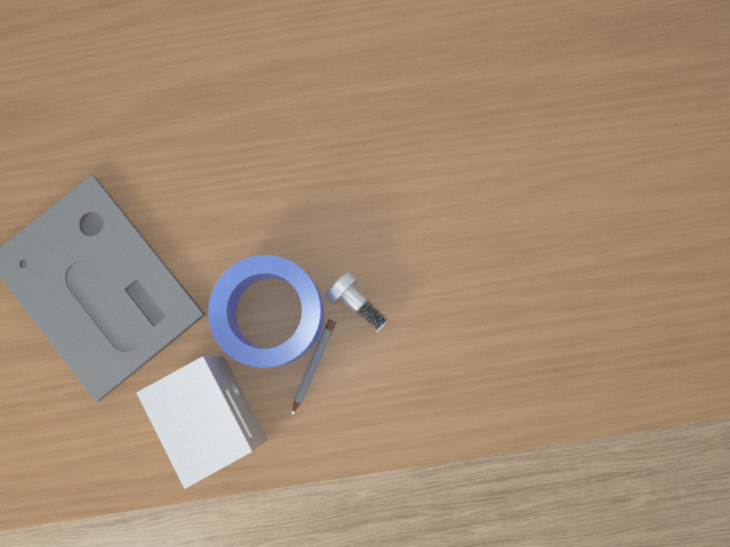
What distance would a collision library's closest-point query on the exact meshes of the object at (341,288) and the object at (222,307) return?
0.5 centimeters

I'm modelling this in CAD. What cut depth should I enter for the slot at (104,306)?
0.3 centimeters

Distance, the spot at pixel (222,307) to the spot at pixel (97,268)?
15.5 centimeters

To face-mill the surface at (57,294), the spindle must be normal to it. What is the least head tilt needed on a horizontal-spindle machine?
90 deg

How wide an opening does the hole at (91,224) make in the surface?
2.7 centimeters

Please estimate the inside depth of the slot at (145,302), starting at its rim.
0.6 centimeters

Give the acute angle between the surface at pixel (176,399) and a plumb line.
90 deg

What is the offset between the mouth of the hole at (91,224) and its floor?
0.9 centimeters

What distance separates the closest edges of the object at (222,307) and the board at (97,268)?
1.4 centimeters

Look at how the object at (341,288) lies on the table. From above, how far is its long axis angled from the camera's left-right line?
43 deg

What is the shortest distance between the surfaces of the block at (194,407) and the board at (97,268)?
3.4 centimeters

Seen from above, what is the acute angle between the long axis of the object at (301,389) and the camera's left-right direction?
67 deg

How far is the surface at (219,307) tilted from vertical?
90 deg

